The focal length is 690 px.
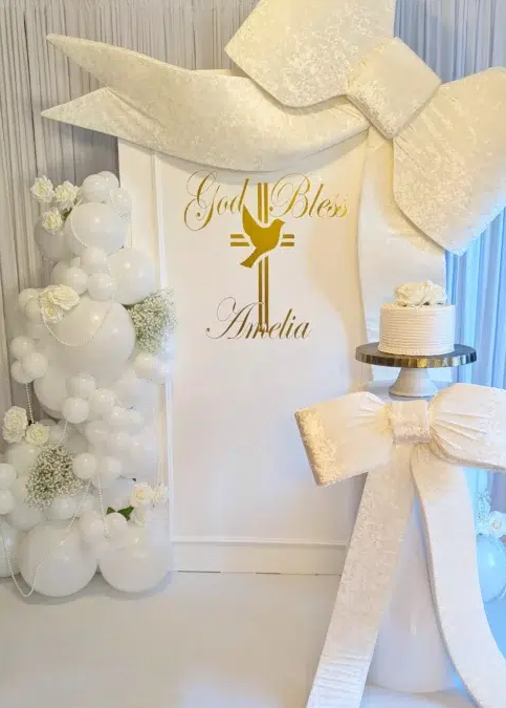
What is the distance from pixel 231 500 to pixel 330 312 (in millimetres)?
860

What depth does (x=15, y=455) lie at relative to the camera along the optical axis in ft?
8.69

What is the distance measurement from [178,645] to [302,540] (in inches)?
26.7

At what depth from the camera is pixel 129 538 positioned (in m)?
2.58

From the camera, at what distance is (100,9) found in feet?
9.07

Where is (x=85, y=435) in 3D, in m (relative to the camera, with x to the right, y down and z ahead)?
(-0.64, 0.31, 2.62)

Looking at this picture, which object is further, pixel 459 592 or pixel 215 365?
pixel 215 365

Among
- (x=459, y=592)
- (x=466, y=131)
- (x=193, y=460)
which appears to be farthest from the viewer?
(x=193, y=460)

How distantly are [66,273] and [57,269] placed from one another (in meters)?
0.13

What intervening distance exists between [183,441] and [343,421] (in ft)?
3.36

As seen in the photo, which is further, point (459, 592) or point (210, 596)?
point (210, 596)

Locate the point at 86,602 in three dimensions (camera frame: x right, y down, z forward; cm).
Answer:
(-63, 93, 262)

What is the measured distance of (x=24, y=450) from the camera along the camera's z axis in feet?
8.70

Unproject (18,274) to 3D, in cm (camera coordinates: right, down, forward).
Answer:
(-101, -34, 296)

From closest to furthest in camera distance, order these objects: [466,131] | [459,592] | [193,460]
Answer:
[459,592] < [466,131] < [193,460]

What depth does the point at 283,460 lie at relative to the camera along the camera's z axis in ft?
9.00

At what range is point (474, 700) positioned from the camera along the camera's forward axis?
1961mm

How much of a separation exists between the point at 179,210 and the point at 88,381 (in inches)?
29.0

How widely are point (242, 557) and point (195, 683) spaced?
0.73 meters

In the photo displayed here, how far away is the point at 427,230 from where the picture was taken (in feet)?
8.04

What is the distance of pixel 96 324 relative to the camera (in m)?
2.40

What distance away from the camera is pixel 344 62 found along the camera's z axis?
7.88ft

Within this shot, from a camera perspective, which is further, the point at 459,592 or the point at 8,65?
the point at 8,65
